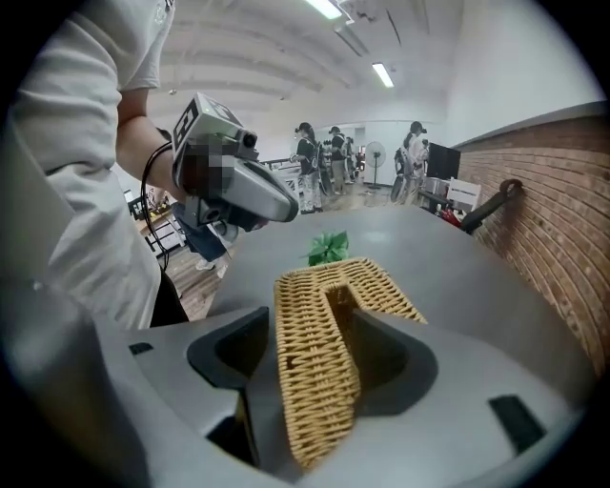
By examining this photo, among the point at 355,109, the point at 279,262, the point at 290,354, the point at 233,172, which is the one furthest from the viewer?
the point at 355,109

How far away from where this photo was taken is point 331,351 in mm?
89

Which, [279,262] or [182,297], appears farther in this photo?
[182,297]

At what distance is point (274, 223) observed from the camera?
1.826ft

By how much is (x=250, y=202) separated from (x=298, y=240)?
12.22 inches

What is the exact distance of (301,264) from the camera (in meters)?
0.334

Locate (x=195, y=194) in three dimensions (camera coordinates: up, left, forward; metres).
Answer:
(0.052, 0.132, 0.140)

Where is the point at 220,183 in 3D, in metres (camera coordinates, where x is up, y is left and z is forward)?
(0.054, 0.084, 0.121)

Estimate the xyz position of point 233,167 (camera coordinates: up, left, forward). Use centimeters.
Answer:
(6.5, 6.6, 11.2)

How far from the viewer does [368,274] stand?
154 mm

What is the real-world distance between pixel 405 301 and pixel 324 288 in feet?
0.267

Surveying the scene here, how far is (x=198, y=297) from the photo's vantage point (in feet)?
3.836

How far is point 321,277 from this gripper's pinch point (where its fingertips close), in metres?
0.056

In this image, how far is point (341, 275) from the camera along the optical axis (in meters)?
0.158

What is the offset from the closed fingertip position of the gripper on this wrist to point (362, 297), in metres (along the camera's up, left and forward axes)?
(-0.005, -0.061, 0.025)

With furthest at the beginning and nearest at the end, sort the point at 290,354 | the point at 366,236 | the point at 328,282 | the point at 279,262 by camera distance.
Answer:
the point at 366,236, the point at 279,262, the point at 328,282, the point at 290,354

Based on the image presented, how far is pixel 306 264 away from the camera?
332mm

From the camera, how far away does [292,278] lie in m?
0.158

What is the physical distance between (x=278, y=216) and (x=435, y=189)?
4.380 metres

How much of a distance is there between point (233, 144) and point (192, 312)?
5.000 feet

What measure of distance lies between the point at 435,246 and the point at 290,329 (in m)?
0.445

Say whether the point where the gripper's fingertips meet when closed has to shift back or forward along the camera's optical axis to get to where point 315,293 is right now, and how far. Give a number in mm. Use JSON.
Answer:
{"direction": "forward", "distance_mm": 32}

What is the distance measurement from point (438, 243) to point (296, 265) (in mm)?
422

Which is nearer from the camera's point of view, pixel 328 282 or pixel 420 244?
pixel 328 282

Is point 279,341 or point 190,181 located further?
point 190,181

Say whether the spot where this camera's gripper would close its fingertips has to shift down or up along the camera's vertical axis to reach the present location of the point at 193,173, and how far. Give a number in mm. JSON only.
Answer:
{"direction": "up", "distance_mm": 126}

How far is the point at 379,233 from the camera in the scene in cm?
42.1
